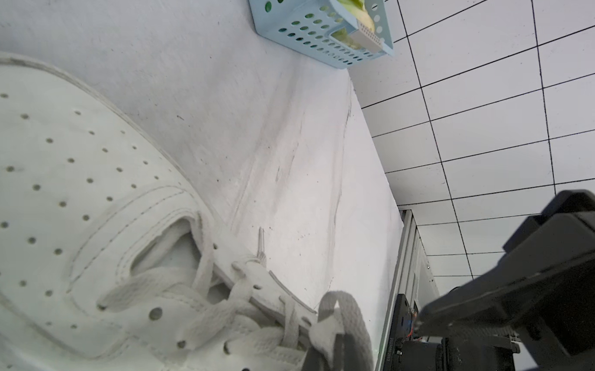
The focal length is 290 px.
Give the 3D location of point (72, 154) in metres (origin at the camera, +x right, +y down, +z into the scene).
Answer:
(-0.075, -0.010, 0.102)

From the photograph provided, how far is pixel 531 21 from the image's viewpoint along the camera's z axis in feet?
1.27

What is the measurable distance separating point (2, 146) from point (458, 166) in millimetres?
580

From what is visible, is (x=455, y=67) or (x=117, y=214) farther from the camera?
(x=455, y=67)

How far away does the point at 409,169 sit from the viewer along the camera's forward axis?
569 mm

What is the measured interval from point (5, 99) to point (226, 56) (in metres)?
0.17

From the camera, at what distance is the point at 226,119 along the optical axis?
229 millimetres

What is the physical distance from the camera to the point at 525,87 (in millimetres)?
423

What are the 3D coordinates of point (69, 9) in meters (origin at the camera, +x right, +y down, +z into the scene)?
(-0.113, -0.082, 0.154)

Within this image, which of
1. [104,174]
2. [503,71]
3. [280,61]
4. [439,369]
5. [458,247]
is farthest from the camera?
[458,247]

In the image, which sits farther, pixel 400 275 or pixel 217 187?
pixel 400 275

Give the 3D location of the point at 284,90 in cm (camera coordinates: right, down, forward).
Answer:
(-1.1, -9.0, 30.0)

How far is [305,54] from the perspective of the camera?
1.087 ft

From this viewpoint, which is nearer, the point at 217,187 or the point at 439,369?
the point at 217,187

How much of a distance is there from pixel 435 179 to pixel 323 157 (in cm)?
31.8

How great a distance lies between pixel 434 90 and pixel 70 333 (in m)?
0.53

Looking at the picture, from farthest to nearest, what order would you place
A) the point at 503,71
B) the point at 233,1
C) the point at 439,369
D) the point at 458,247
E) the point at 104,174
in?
1. the point at 458,247
2. the point at 503,71
3. the point at 439,369
4. the point at 233,1
5. the point at 104,174

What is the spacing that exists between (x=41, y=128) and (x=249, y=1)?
0.754ft

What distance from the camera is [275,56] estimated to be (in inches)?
11.64

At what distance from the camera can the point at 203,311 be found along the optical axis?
0.347 ft

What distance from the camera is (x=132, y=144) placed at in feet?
0.39

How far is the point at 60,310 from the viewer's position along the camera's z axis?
0.282ft
